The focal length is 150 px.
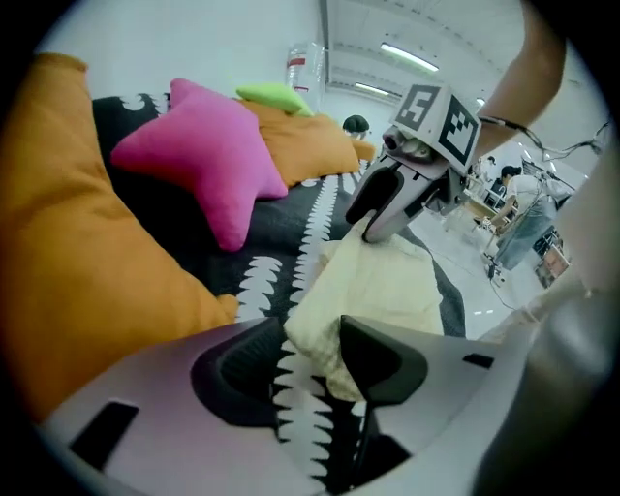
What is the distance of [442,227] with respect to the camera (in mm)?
1443

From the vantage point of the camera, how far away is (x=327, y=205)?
35.0cm

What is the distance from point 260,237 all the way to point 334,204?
20.2cm

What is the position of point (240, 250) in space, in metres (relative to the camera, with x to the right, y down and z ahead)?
(-0.115, 0.005, 0.232)

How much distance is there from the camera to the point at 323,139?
45.8 cm

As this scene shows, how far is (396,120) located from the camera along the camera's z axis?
0.425ft

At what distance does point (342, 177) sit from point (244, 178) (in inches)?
17.53

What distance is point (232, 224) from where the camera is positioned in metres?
0.22

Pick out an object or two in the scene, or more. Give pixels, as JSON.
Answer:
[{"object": "shorts", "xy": [373, 290]}]

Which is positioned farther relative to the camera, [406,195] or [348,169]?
[348,169]

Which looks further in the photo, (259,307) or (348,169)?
(348,169)

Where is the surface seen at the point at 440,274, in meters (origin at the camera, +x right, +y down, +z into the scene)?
(0.256, 0.054, 0.230)

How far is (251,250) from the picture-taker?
235mm

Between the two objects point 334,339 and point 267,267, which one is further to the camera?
point 267,267

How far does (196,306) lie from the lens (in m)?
0.09

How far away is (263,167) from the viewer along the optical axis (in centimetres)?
26.5

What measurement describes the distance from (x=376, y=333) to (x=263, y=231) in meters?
0.24
